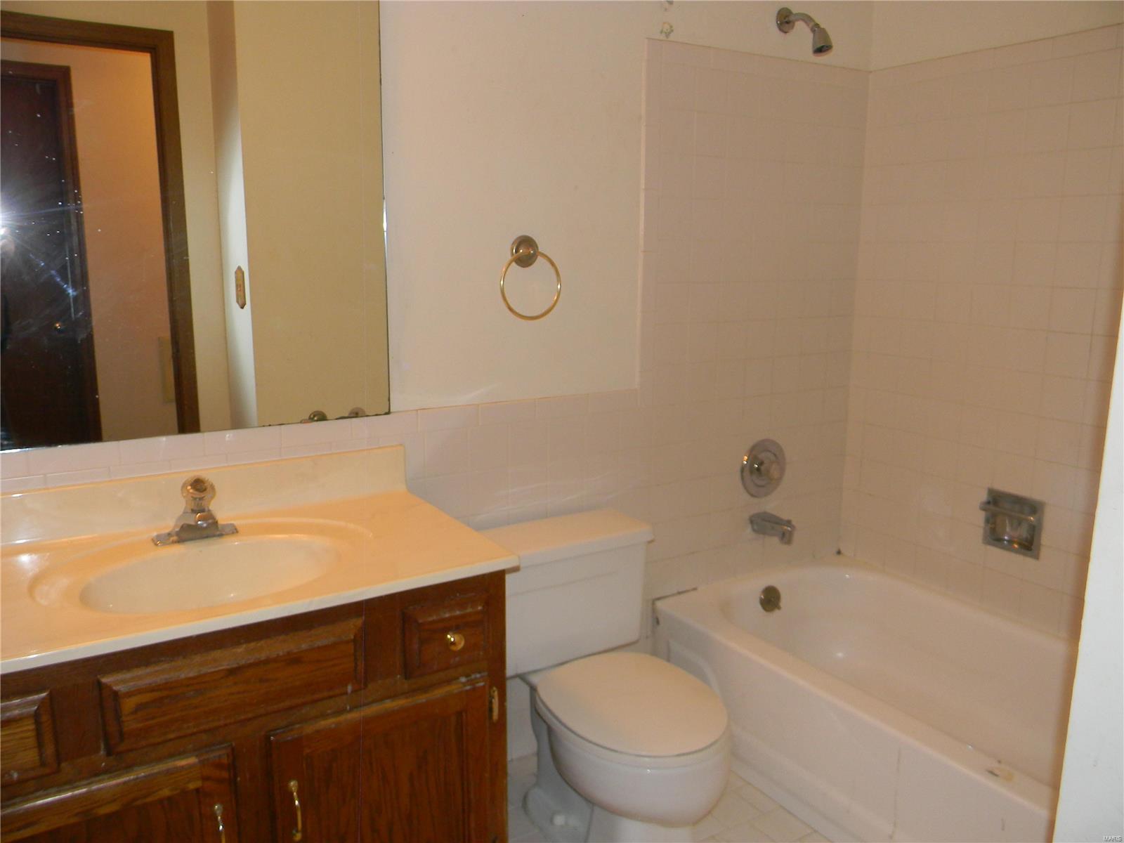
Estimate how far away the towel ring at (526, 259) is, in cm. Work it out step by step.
Edge pixels: (529, 235), (529, 321)
True span ≈ 20.2 cm
Apparent span = 321 - 235 = 86 px
Focal length ≈ 910 px
Depth = focal length × true span / apparent span = 910 × 20.2 / 86 = 213.7 cm
